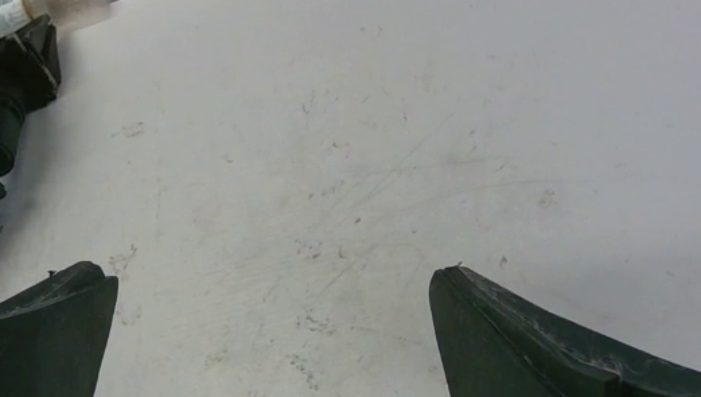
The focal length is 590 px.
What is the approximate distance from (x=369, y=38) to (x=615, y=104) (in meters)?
0.208

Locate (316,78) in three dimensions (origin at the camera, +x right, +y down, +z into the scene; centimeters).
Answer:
(-3.1, -10.6, 52.1)

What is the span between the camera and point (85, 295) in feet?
0.404

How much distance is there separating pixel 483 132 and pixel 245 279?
0.693 feet

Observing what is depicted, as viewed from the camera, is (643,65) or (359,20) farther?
(359,20)

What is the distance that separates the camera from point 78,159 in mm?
537

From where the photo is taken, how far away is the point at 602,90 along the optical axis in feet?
1.485

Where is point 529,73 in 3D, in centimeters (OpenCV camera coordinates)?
(13.7, -9.7, 47.4)

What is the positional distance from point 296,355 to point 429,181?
161 millimetres

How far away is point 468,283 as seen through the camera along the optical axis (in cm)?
12.9

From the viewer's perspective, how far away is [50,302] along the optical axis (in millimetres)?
104

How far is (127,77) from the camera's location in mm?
581

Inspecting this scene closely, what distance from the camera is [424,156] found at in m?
0.456

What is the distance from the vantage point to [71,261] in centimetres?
47.9

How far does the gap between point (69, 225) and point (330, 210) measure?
0.794 ft

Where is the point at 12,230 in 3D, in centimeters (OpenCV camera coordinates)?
(-31.6, 3.0, 51.1)

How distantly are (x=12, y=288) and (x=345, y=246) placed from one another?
0.298 m

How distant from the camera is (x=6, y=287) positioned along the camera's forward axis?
18.96 inches

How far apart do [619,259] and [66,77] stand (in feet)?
1.806

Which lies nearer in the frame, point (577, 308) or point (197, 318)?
point (577, 308)

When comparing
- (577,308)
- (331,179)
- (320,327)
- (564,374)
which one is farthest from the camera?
(331,179)

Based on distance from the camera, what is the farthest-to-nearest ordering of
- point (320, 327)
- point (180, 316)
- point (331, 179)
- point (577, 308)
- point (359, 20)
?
point (359, 20) → point (331, 179) → point (180, 316) → point (320, 327) → point (577, 308)

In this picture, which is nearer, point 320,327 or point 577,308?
point 577,308
